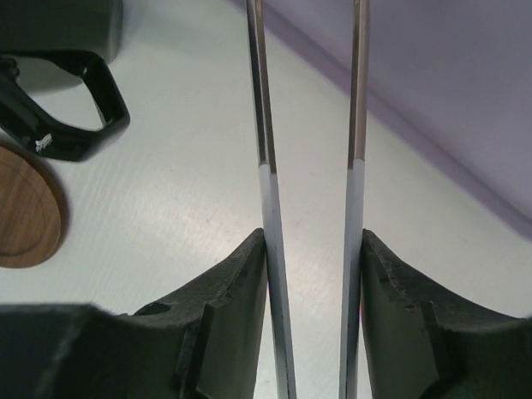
Query: Which of these is nearer to the robot's fingertips: the wooden coaster at <8, 202> or the lilac tray at <523, 79>?
Result: lilac tray
